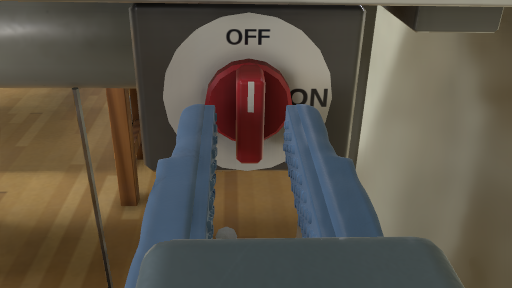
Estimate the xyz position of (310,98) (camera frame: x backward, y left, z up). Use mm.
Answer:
(-198, -22, 18)

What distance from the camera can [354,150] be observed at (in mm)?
501

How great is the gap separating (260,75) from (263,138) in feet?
0.08

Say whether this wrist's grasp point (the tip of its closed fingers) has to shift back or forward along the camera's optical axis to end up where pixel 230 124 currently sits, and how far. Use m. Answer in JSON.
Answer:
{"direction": "forward", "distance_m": 0.024}

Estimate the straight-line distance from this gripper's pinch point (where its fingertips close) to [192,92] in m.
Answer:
0.04

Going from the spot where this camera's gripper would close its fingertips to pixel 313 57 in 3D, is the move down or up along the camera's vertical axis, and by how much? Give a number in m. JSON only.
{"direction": "up", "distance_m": 0.028}

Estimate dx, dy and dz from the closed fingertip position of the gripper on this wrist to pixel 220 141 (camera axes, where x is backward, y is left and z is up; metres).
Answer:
(-0.037, 0.013, -0.005)

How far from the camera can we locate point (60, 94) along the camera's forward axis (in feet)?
6.45

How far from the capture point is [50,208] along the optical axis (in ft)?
4.17

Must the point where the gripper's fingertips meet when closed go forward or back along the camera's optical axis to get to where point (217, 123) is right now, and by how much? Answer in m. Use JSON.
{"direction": "forward", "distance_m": 0.024}

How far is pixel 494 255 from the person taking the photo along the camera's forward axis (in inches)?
21.39

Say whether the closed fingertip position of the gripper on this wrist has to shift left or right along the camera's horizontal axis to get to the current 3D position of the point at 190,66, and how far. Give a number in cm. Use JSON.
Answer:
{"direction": "left", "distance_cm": 2.3}

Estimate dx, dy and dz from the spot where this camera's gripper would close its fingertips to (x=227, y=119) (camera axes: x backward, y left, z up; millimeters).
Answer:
(-23, 9, 4)

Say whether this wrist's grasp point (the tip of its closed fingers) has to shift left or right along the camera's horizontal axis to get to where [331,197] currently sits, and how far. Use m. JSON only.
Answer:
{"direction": "right", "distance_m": 0.020}

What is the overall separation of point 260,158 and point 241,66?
0.04m

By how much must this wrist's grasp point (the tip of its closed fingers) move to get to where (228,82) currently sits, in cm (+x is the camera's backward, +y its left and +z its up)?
(-1.6, 0.8, 1.7)

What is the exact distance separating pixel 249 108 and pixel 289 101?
25 mm

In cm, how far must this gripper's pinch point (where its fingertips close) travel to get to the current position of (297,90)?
3.7

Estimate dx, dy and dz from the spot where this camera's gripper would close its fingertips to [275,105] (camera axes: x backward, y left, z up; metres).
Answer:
(-0.021, -0.009, 0.009)

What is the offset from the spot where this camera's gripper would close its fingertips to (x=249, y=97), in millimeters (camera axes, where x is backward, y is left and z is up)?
(0, 0, 10)
